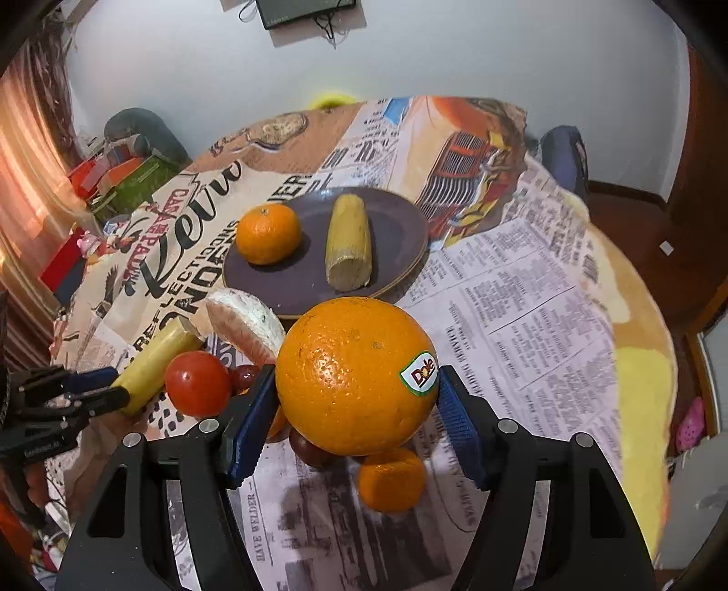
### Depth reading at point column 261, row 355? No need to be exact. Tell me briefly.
Estimated at 176 mm.

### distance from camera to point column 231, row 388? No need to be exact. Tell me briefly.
That's 174 mm.

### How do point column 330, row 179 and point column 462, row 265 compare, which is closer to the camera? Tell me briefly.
Point column 462, row 265 is nearer.

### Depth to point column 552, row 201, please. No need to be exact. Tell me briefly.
Its depth is about 251 mm.

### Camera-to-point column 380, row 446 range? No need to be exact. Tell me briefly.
The camera is 92 mm from point column 380, row 446.

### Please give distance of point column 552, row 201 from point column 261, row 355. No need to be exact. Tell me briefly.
About 334 mm.

